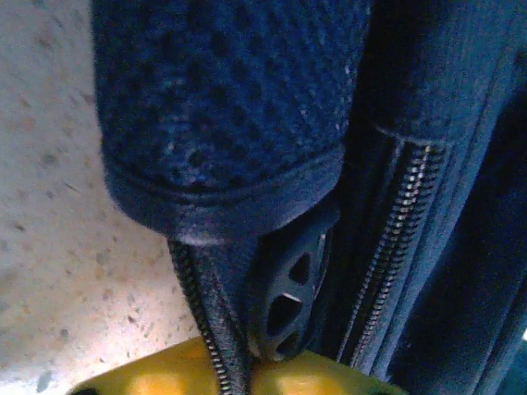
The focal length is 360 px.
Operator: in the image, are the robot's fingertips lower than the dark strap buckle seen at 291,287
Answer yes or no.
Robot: Yes
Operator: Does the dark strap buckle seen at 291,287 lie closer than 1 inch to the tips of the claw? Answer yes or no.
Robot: No
